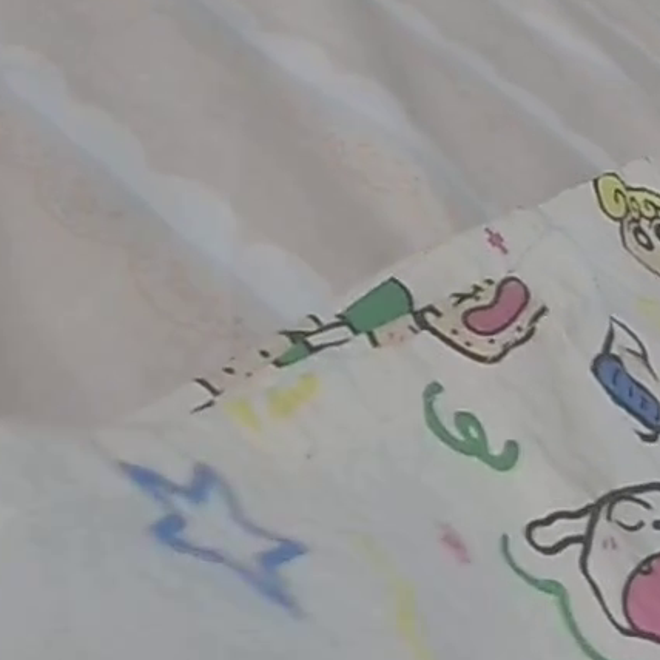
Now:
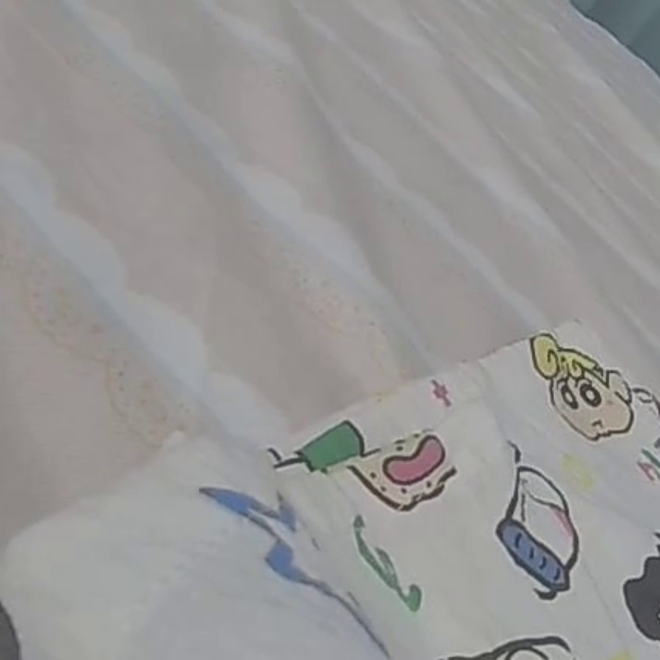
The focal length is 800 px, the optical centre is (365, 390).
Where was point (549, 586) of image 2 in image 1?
[652, 428]
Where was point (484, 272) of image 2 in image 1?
[541, 117]
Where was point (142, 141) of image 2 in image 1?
[155, 23]
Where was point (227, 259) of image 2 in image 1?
[254, 129]
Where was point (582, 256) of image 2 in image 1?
[649, 95]
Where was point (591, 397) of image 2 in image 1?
out of view
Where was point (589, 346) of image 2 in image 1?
out of view
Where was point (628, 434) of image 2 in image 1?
out of view
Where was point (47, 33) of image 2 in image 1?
out of view
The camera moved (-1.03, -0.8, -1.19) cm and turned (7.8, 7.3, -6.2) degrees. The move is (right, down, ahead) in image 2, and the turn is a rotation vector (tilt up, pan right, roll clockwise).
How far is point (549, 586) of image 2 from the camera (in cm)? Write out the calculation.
Match in image 1: (652, 428)
Lens distortion: too large to triangulate
Depth ≈ 18.6 cm
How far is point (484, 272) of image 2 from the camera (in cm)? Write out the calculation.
Match in image 1: (541, 117)
Lens distortion: too large to triangulate
Depth ≈ 29.4 cm
